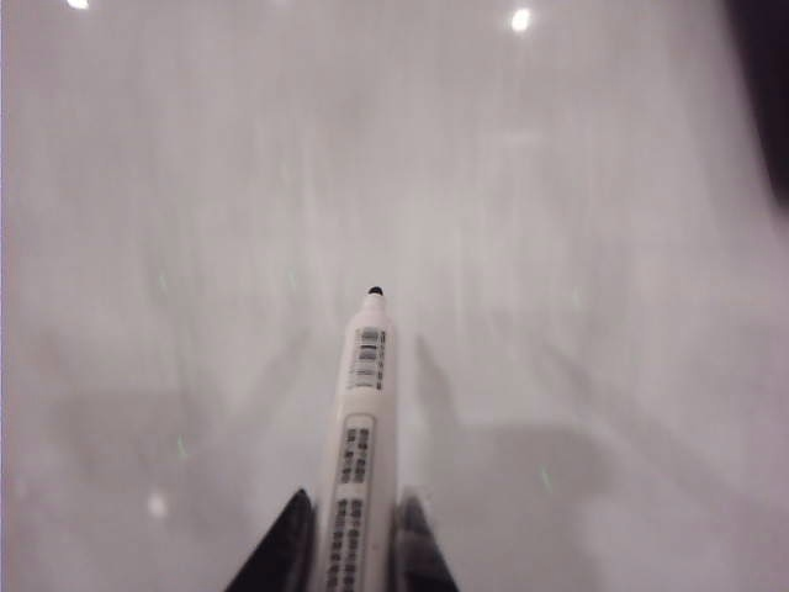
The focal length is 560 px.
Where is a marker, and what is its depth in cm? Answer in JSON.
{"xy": [358, 493], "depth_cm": 9.2}
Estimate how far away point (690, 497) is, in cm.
24.3
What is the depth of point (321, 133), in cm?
24.0
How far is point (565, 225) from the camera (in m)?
0.227
